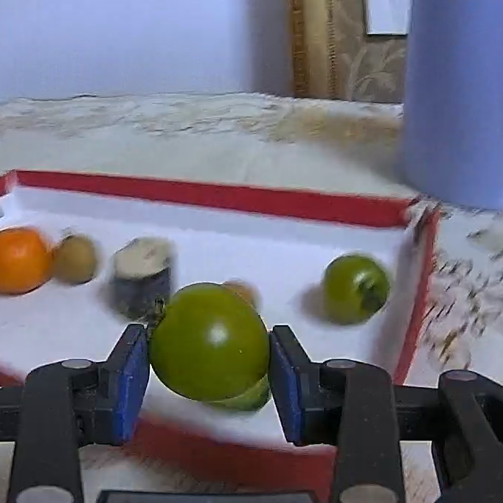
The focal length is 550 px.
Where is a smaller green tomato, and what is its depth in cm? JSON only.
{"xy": [355, 289], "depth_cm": 25.1}
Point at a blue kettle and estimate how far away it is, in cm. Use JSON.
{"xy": [493, 46], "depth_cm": 32.7}
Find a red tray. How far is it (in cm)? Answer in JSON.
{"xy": [214, 191], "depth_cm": 36.1}
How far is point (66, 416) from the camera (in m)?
0.075
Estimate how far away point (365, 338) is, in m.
0.254
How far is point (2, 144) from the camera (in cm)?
61.1
